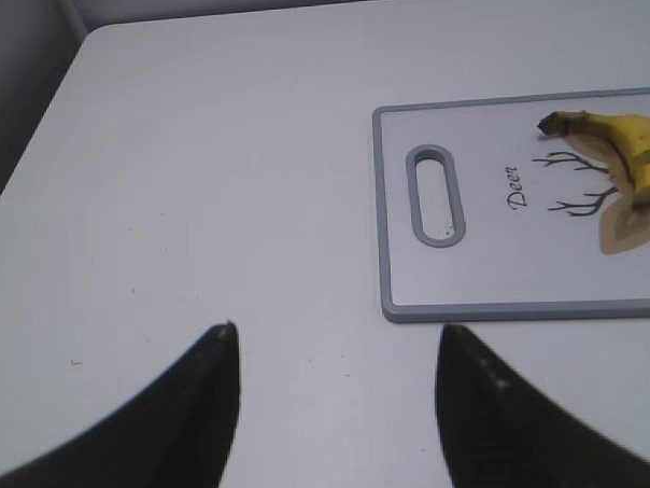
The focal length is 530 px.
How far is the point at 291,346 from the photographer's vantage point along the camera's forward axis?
371 mm

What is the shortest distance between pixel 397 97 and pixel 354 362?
0.281 m

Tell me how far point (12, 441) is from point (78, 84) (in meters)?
0.405

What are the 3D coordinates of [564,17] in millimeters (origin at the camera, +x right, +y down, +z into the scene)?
(259, -244, 565)

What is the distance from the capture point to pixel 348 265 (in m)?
0.405

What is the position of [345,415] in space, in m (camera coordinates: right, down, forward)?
(0.013, 0.107, 0.338)

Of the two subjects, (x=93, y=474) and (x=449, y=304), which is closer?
(x=93, y=474)

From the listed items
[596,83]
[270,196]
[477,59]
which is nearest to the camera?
[270,196]

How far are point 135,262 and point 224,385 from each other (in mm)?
354

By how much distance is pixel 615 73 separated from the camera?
50.0cm

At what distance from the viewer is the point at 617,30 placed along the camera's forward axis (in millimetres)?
540

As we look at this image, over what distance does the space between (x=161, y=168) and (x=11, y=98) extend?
0.265 m

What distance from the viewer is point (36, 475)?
0.064m

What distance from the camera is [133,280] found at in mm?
421

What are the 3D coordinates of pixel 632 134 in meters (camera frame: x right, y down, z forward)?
(0.241, -0.086, 0.414)

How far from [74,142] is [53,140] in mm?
25

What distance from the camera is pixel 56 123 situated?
1.839 ft

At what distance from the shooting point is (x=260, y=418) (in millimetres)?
343

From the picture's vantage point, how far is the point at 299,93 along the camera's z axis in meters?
0.543

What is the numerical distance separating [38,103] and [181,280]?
40.5 centimetres

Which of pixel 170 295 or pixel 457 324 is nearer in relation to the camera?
pixel 457 324

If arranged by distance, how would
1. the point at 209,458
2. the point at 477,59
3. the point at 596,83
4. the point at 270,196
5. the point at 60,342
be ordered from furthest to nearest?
the point at 477,59
the point at 596,83
the point at 270,196
the point at 60,342
the point at 209,458

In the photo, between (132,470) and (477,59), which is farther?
(477,59)
